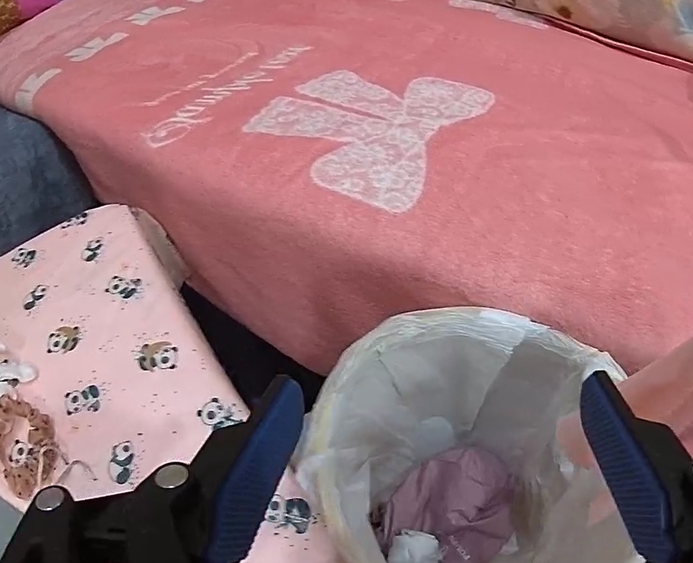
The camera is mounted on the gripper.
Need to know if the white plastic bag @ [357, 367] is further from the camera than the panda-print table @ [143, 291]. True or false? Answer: false
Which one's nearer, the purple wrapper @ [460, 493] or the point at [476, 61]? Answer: purple wrapper @ [460, 493]
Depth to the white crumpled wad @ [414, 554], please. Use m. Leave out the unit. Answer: 0.405
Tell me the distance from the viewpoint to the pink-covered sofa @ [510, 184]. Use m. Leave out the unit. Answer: 0.426
